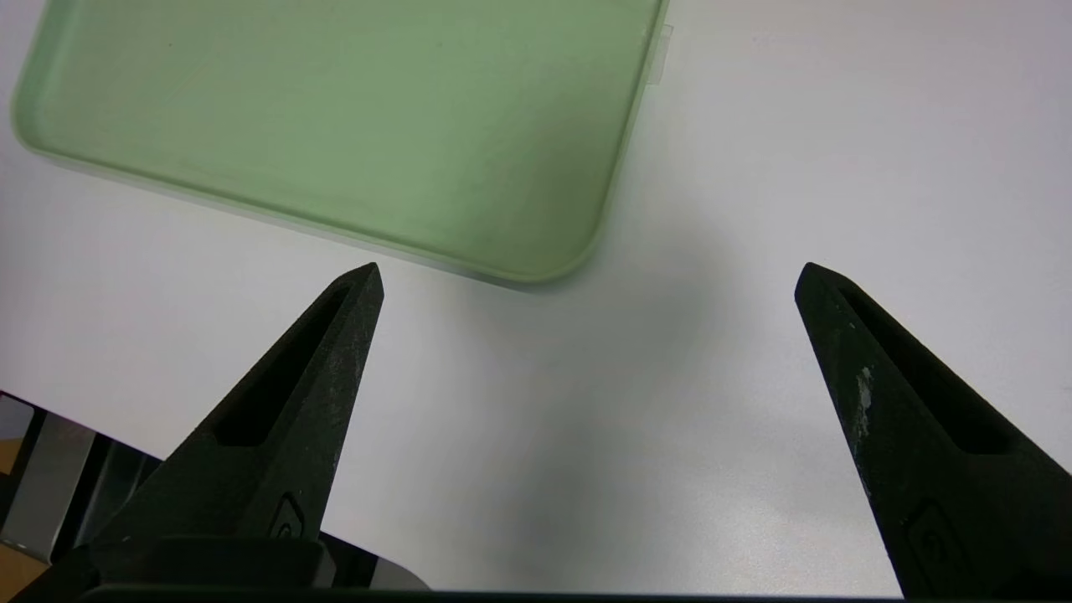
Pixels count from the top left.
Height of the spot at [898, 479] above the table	152 millimetres
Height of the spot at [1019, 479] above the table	166 millimetres
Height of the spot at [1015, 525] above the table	172 millimetres
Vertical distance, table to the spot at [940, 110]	0 millimetres
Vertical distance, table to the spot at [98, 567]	198 millimetres
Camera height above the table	246 millimetres
